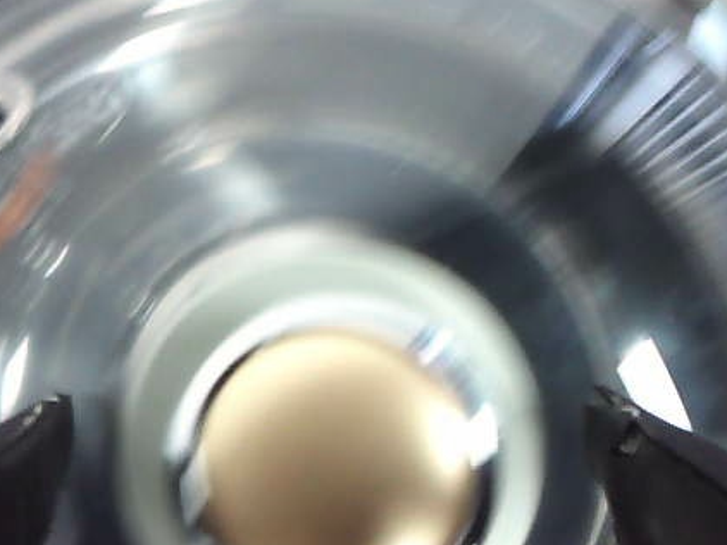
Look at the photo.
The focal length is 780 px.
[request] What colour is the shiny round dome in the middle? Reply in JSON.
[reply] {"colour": "gold"}
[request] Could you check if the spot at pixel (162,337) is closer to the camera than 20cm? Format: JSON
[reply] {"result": true}
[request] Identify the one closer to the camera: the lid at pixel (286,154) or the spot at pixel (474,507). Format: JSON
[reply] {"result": "spot at pixel (474,507)"}
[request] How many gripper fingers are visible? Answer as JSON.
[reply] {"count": 2}
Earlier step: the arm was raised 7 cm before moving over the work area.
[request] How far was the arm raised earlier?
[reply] The arm was raised 7 cm.
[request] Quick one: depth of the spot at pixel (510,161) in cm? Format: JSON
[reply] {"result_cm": 20.0}
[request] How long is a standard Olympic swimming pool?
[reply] 50 metres
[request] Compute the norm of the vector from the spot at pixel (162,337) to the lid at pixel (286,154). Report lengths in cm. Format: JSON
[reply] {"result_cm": 7.9}
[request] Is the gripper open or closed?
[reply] The gripper is open.
